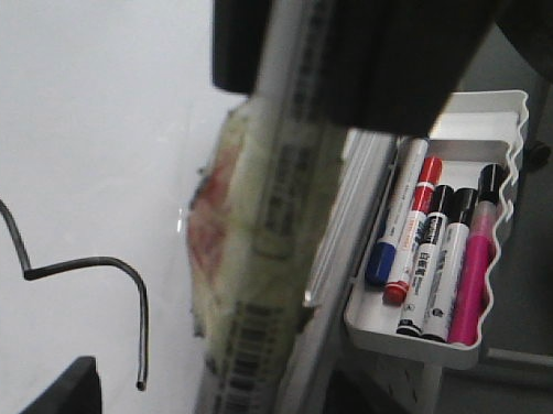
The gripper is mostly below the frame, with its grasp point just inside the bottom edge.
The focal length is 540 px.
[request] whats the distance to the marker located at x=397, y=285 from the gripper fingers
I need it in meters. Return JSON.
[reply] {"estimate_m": 0.306}
